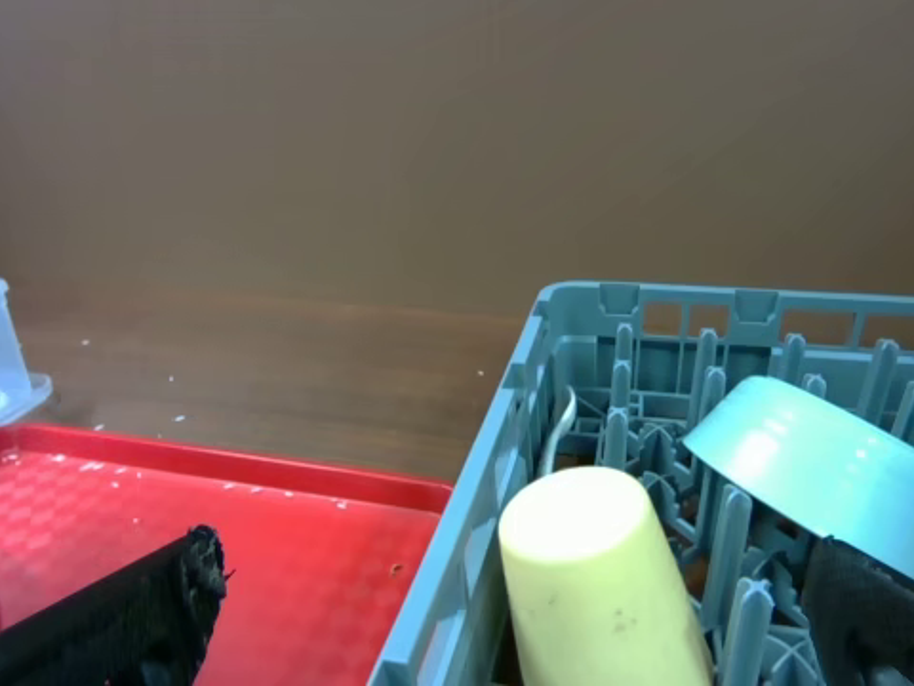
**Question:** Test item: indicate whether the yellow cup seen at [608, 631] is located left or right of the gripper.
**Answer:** Right

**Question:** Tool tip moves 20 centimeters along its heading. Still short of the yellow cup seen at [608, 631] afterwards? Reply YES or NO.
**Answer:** NO

